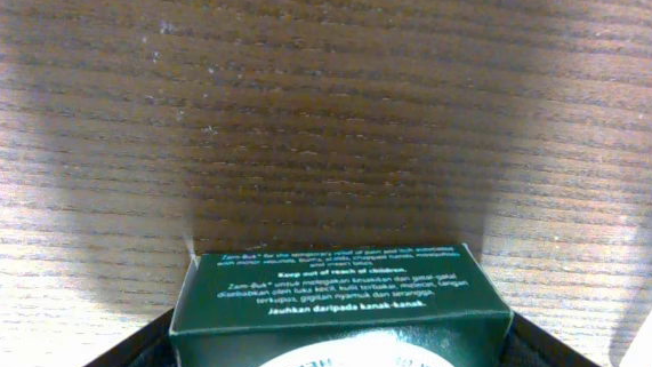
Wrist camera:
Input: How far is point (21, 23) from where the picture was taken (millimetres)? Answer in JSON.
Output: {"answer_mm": 63}
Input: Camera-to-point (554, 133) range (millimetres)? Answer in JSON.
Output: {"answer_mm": 81}
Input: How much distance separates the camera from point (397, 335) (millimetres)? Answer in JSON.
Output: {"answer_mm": 69}
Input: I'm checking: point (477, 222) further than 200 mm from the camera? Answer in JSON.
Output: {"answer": false}
